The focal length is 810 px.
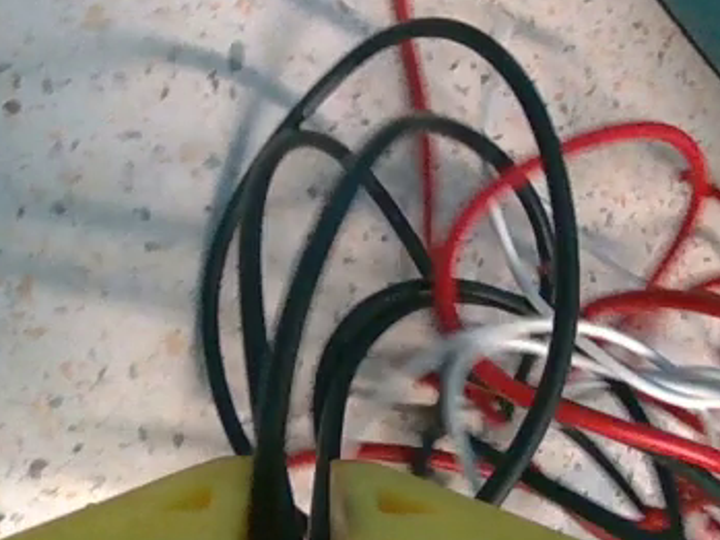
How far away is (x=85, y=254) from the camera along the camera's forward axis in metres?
0.128

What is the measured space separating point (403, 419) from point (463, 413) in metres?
0.012

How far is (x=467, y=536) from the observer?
7.4 centimetres

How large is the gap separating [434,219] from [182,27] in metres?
0.066

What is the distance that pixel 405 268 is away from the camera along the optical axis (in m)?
0.167

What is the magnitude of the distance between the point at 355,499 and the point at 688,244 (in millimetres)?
171

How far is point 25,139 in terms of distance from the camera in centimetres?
12.1

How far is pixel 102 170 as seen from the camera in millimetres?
129

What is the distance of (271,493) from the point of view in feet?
0.274

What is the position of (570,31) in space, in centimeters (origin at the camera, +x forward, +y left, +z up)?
(19.3, -5.0, 5.7)

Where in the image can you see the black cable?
(446, 31)

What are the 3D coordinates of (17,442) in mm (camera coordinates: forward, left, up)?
(124, 54, -27)

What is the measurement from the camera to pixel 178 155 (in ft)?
0.448

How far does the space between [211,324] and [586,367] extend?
0.258 feet

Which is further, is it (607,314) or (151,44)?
(607,314)

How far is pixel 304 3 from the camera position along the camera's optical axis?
0.150 metres

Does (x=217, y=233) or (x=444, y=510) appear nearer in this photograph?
(x=444, y=510)

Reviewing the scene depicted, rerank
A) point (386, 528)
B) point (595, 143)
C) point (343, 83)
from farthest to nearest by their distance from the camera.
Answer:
point (595, 143)
point (343, 83)
point (386, 528)
